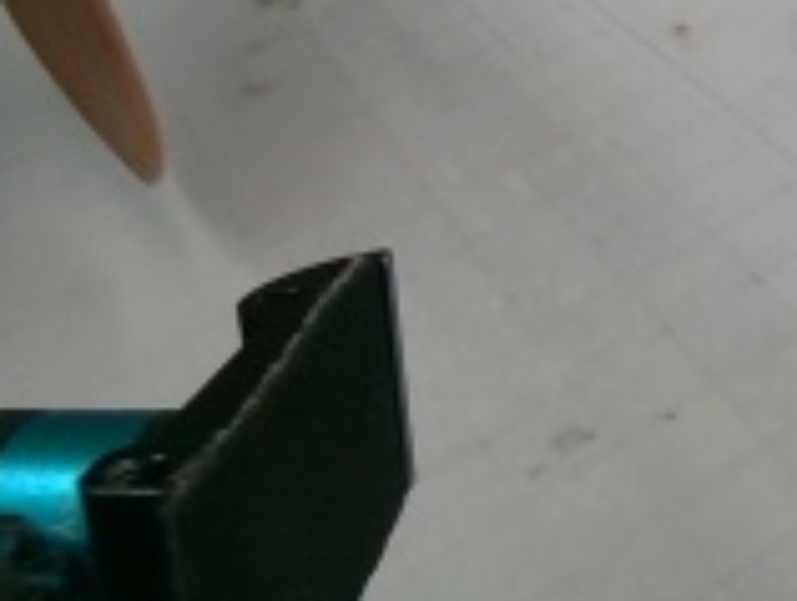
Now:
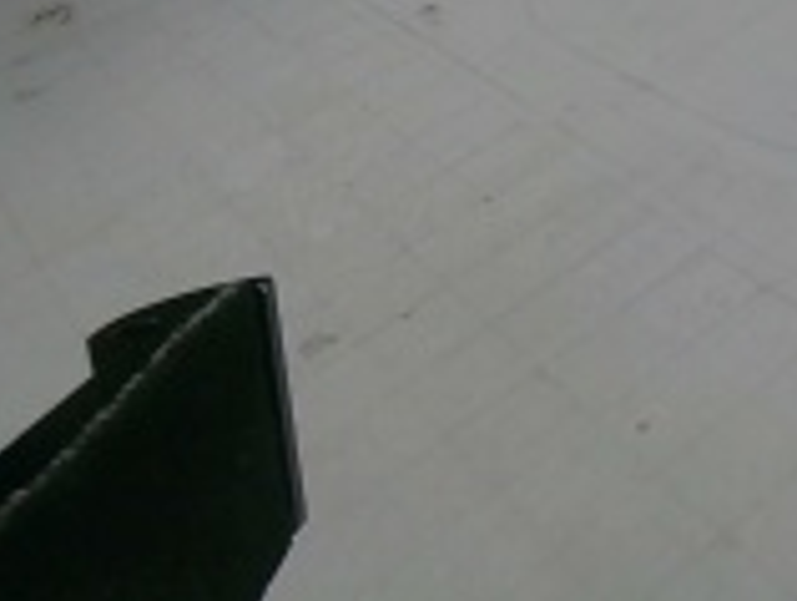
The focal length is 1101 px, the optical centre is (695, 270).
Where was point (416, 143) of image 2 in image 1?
[672, 197]
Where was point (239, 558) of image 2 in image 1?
on the gripper
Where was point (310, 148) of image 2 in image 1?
[555, 190]
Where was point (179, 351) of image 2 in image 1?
on the gripper
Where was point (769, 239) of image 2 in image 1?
out of view
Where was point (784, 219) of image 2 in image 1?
out of view
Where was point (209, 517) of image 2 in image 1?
on the gripper
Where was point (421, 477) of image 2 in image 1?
out of view
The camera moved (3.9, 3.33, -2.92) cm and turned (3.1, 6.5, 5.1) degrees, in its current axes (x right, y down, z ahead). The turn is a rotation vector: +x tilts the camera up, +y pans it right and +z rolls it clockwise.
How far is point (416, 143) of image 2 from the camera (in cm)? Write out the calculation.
Match in image 1: (672, 197)
Lens distortion: small
With the camera's turn undone = (672, 197) rotated by (-3.1, -6.5, -5.1) degrees = (543, 264)
Parallax in x = 543 - 416 = 127 px
Pixels from centre = 543 - 695 = -152 px
Depth = (focal length × move right - pixels from centre × move ahead) / parallax = (1101 × 3.9 - (-152) × (-2.92)) / 127 = (4293.9 - 443.84) / 127 = 3850.06 / 127 = 30.3 cm
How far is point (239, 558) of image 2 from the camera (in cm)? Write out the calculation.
Match in image 1: it moves with the camera, so can't triangulate
Depth by eye ≈ 8.3 cm
